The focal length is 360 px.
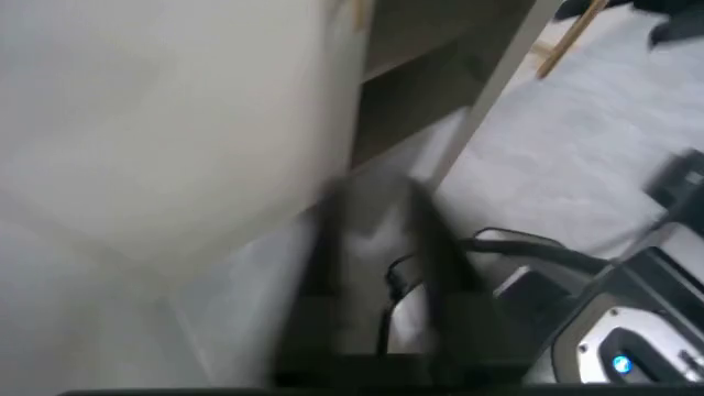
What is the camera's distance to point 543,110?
110.7cm

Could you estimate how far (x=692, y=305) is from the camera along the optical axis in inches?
15.86

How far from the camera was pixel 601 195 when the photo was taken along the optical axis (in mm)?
1005

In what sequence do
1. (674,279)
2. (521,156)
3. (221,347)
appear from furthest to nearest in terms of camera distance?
(521,156) → (221,347) → (674,279)

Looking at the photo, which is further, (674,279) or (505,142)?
(505,142)

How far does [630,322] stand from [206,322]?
72.4 cm

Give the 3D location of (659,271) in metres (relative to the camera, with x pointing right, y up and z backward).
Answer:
(0.366, -0.083, -0.422)

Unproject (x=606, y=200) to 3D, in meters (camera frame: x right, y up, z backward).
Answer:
(0.716, 0.001, -1.000)

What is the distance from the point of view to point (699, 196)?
43.6 cm

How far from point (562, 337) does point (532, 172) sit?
72.4 centimetres

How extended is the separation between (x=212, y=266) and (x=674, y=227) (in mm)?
805

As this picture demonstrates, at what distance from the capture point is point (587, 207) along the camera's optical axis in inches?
38.73

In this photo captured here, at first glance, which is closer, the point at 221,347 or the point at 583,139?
the point at 221,347

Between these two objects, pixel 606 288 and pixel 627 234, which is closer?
pixel 606 288

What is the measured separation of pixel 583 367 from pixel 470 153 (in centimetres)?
72.7

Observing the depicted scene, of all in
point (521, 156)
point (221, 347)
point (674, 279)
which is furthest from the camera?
point (521, 156)

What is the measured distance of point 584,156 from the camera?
1057mm

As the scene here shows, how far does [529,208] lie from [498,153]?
0.582 ft

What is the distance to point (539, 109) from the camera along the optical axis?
3.630 feet

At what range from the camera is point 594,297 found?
41.4cm

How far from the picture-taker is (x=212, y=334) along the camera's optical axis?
0.746 m

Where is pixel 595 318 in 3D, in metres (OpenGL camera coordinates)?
(0.273, -0.132, -0.398)

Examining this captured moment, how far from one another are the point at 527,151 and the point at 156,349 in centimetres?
101.9
